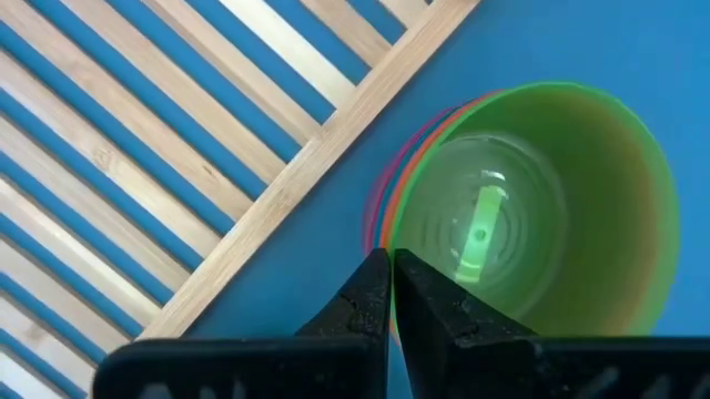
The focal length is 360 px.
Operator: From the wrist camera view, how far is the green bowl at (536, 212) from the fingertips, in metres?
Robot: ~0.09 m
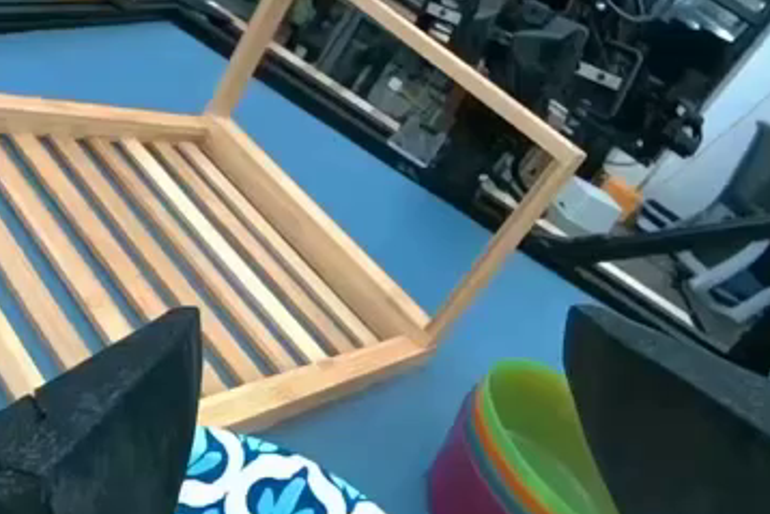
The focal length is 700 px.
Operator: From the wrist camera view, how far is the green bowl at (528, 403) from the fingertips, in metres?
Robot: ~0.31 m
